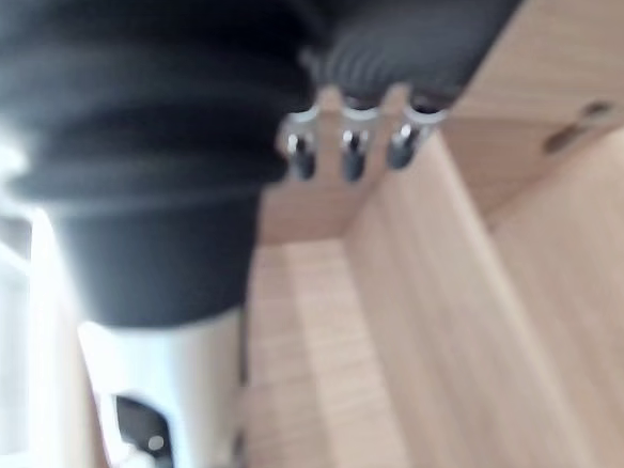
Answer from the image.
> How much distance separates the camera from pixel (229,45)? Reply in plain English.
About 8.6 cm.
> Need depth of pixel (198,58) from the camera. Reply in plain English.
I'd say 8.3 cm.
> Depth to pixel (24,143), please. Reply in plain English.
That's 8.6 cm.
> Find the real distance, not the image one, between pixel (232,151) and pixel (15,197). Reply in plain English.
Just about 6.3 cm.
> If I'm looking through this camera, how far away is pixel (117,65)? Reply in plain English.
It's about 7.9 cm away.
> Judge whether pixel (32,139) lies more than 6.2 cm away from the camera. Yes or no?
Yes.
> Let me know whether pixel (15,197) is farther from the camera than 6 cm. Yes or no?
Yes.
